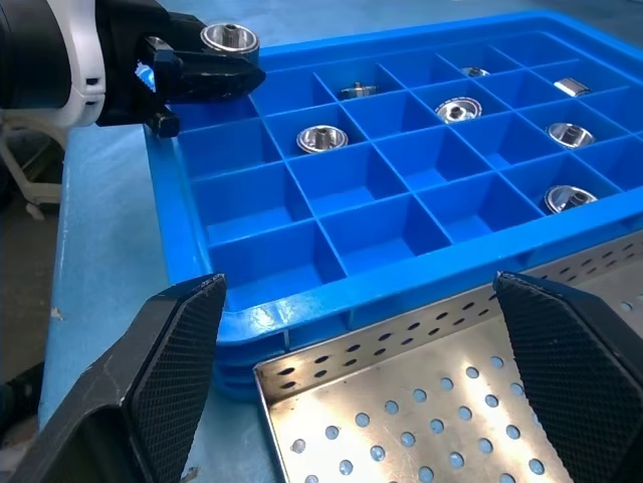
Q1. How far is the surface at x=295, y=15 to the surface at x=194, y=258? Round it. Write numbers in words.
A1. fifty-two centimetres

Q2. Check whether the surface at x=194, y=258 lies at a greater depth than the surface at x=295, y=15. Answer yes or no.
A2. no

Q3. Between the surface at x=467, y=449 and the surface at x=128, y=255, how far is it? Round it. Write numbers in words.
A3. twenty-two centimetres

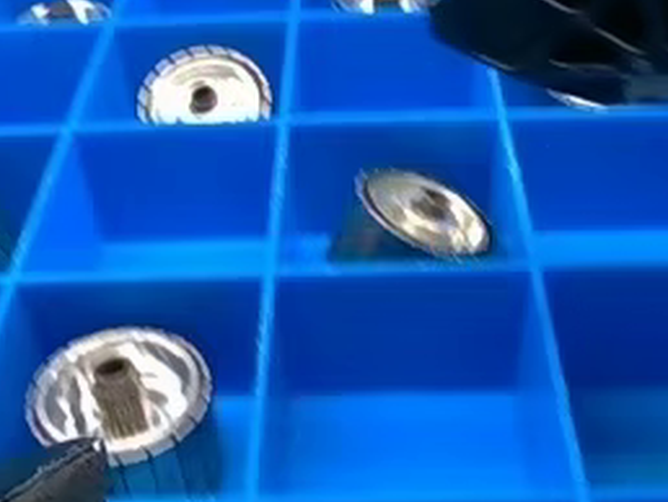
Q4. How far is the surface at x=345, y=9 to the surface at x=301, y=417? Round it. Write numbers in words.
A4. sixteen centimetres

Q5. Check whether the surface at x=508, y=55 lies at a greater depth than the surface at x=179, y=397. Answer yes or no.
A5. no

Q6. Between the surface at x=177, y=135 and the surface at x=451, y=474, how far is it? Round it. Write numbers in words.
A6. eleven centimetres

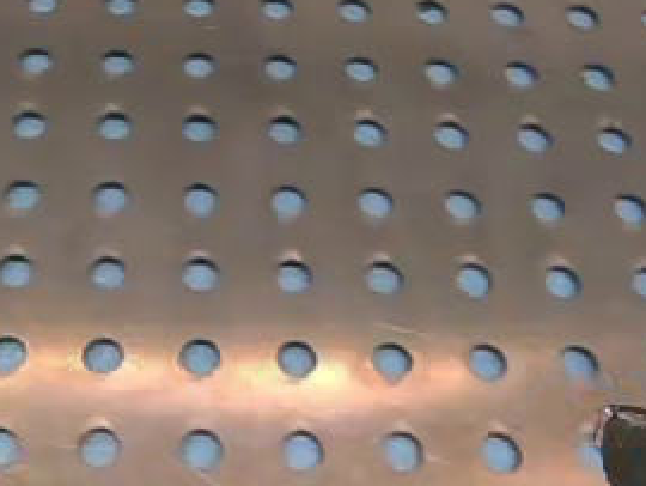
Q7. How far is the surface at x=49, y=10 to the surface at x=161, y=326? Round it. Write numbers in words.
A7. nine centimetres

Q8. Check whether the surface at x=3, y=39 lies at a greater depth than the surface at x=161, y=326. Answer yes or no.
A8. yes

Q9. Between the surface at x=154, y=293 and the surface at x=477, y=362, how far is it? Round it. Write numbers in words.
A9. seven centimetres

